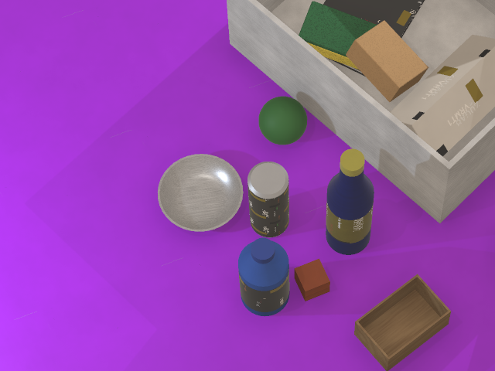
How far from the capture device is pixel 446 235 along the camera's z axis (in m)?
2.386

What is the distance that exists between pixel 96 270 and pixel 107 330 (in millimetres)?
88

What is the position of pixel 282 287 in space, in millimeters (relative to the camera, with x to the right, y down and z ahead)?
(45, 131, 2280)

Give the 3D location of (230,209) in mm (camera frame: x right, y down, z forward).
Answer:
(-23, 33, 2398)

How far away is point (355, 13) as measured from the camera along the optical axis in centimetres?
252.0

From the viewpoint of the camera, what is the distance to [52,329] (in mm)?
2345

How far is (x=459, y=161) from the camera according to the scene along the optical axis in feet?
7.393

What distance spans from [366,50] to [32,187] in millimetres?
492

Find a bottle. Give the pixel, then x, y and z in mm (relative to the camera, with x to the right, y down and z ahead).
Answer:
(264,277), at (21, 115, 2240)

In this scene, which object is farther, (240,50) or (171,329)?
(240,50)

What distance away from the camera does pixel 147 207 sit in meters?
2.415

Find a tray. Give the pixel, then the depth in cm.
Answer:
[402, 322], 233.2 cm

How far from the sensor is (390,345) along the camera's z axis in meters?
2.319

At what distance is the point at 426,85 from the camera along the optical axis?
2.409 m

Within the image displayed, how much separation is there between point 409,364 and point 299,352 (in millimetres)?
143

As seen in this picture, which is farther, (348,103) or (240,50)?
(240,50)

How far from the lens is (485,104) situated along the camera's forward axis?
240.4 cm

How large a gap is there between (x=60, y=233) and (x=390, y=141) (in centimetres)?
46.2

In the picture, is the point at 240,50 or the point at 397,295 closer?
the point at 397,295
